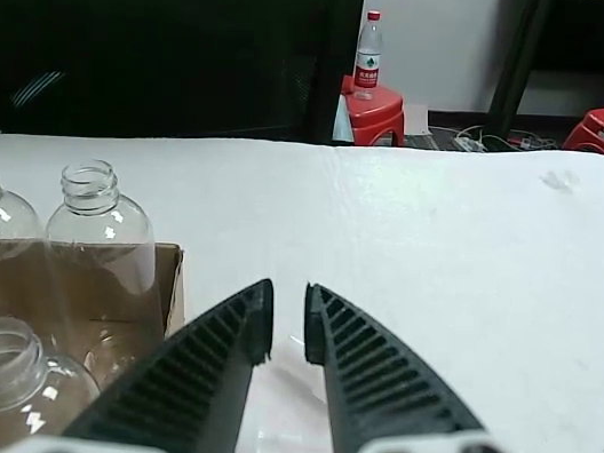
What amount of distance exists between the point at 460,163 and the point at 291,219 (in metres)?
0.194

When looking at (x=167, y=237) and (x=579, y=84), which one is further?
(x=579, y=84)

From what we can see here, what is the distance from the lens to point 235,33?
587mm

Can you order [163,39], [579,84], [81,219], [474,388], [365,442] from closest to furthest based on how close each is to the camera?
[365,442] → [81,219] → [474,388] → [163,39] → [579,84]

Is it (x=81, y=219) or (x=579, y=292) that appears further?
(x=579, y=292)

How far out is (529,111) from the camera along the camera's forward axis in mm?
2210

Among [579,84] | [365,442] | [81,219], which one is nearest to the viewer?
[365,442]

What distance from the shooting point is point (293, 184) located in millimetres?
426

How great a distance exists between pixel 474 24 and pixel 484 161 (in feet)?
6.166

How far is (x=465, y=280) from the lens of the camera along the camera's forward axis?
0.352m

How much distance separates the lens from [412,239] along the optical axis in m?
0.384

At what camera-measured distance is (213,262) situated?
13.31 inches

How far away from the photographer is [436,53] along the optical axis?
2196 mm

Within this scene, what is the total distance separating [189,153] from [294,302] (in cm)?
19.2

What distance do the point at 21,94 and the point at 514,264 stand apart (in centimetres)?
57.3

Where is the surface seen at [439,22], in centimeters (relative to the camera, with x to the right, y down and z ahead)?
(56.5, -83.7, 212.3)

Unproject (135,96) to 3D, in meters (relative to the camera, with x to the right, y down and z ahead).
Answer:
(-0.203, -0.158, 0.629)

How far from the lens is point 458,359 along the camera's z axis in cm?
29.4

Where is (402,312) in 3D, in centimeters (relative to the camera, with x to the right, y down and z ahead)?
(6.2, 5.3, 32.0)

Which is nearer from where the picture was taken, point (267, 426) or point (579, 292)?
point (267, 426)

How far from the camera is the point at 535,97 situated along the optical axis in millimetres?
2175

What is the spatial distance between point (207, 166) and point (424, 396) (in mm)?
367

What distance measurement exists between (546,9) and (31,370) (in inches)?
86.46
